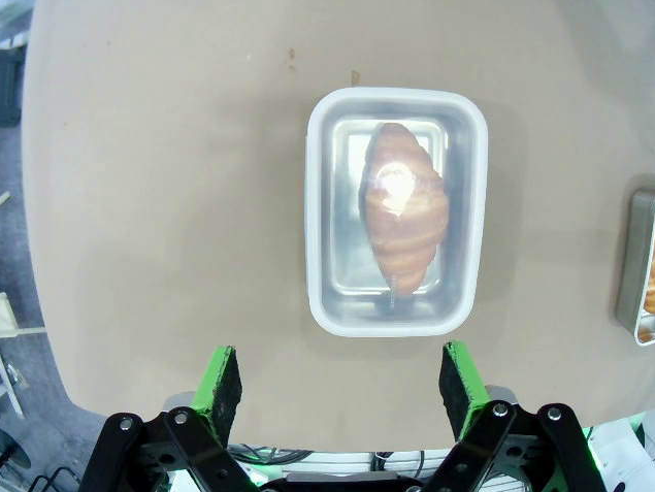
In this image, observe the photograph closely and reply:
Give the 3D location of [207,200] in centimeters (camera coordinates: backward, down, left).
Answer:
(-32.9, -4.2, 10.9)

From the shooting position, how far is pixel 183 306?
14.09 inches

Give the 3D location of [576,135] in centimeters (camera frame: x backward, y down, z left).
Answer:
(-30.0, -10.9, -24.4)

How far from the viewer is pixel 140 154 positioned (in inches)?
12.51

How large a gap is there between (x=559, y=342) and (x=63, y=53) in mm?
635

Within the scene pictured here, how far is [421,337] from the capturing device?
1.184 feet

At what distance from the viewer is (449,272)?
1.079 feet

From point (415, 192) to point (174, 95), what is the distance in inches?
9.00

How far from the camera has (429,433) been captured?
396 mm

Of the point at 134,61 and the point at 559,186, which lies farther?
the point at 559,186

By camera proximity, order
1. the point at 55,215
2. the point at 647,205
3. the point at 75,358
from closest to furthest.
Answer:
1. the point at 647,205
2. the point at 55,215
3. the point at 75,358

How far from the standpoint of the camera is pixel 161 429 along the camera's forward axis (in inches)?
3.49

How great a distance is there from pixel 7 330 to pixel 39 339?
7.62 inches

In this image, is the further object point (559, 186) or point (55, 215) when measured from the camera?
point (55, 215)

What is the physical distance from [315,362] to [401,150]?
225mm

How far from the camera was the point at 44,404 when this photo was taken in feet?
4.82

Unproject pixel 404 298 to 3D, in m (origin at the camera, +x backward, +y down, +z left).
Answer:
(-0.347, 0.050, -0.073)

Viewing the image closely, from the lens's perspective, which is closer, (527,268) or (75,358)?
(527,268)

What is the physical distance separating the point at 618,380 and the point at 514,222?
0.31 meters

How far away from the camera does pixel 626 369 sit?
14.69 inches

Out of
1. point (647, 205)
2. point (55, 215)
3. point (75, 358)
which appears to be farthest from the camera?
point (75, 358)

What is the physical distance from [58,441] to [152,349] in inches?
81.96

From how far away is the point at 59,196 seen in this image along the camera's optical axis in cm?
33.0
